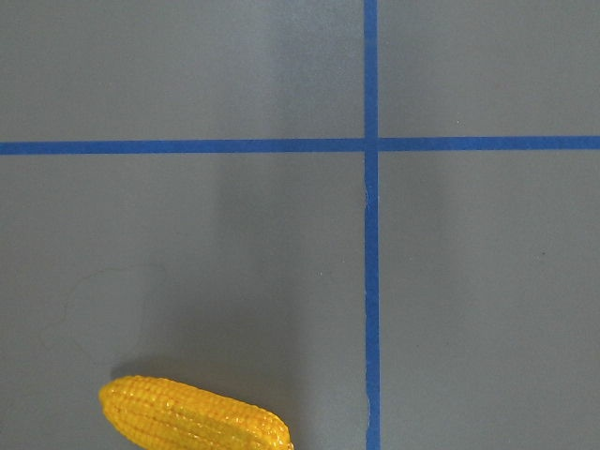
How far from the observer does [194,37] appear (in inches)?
12.98

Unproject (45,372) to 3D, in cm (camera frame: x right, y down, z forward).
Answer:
(-19.0, 11.1, 32.1)

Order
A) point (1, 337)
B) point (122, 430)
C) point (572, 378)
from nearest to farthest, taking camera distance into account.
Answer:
1. point (122, 430)
2. point (572, 378)
3. point (1, 337)

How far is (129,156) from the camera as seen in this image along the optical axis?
1.075ft

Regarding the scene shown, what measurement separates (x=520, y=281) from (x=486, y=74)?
153 mm

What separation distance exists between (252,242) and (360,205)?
84 mm

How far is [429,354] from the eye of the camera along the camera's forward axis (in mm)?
309

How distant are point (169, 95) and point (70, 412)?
0.248 metres

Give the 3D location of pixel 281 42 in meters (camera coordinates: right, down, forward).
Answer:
(-0.014, -0.136, 0.326)

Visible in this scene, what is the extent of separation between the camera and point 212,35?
0.329m

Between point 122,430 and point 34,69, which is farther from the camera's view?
point 34,69

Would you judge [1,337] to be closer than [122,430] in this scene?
No

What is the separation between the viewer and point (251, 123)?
324 mm

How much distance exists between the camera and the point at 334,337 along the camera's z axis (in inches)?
12.29

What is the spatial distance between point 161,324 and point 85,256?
7.8cm

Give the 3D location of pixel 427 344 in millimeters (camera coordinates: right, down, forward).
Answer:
(91, 87, 309)

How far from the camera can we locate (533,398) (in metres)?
0.304

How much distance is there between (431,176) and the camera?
0.315 m

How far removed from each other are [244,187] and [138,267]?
99mm

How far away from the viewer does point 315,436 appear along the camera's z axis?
1.012ft

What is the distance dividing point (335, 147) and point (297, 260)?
8.7 cm

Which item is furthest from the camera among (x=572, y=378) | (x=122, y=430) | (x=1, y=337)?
(x=1, y=337)

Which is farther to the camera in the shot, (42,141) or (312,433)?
(42,141)
